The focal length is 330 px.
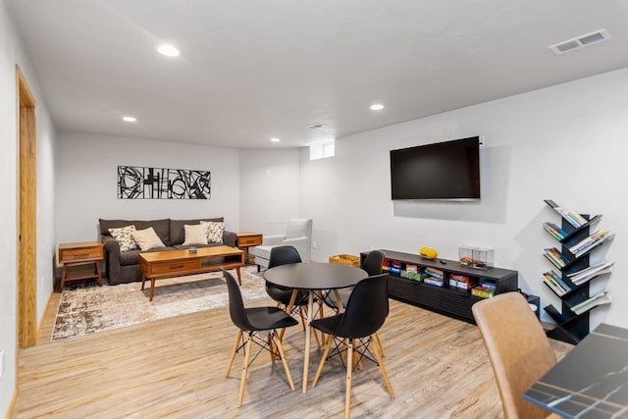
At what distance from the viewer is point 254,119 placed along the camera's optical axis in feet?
15.3

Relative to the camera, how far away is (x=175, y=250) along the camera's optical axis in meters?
5.13

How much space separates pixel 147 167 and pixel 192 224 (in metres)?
1.35

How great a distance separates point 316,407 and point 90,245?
4365mm

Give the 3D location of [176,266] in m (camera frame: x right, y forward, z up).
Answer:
(-1.83, 4.36, -0.76)

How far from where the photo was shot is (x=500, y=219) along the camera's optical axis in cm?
383

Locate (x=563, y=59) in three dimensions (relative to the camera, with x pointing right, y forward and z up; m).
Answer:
(2.09, 2.75, 1.26)

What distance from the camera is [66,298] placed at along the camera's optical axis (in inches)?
170

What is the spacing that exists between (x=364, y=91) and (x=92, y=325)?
3.78m

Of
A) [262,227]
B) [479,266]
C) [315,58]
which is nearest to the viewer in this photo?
[315,58]

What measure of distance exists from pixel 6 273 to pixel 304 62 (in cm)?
255

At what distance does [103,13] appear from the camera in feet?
6.79

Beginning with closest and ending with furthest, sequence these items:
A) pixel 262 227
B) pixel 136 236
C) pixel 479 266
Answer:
pixel 479 266, pixel 136 236, pixel 262 227

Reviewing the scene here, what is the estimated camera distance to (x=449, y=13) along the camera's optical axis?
2082 mm

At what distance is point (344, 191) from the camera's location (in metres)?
6.01

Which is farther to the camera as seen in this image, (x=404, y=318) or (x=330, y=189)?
(x=330, y=189)

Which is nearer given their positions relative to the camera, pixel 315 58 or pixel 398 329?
pixel 315 58

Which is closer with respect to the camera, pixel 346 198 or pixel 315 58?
pixel 315 58

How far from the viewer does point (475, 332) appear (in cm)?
330

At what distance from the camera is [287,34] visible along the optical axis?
7.68ft

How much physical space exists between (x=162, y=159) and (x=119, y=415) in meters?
5.19

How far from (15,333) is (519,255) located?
454 cm

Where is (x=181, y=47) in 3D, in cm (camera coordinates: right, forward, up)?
(-102, 251, 124)
